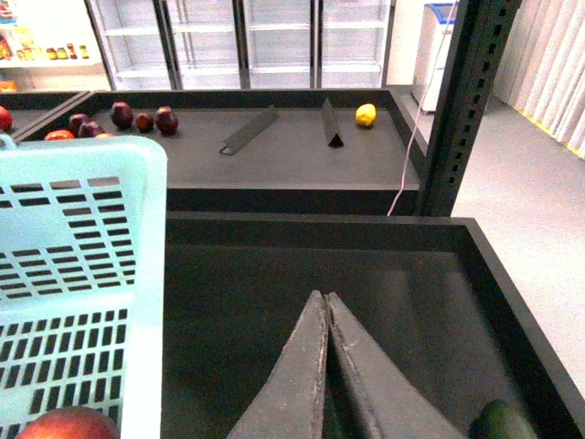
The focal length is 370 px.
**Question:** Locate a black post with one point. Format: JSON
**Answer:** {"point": [458, 101]}

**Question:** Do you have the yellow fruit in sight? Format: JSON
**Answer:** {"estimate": true}

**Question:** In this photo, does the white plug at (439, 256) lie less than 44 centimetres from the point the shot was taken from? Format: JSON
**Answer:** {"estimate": null}

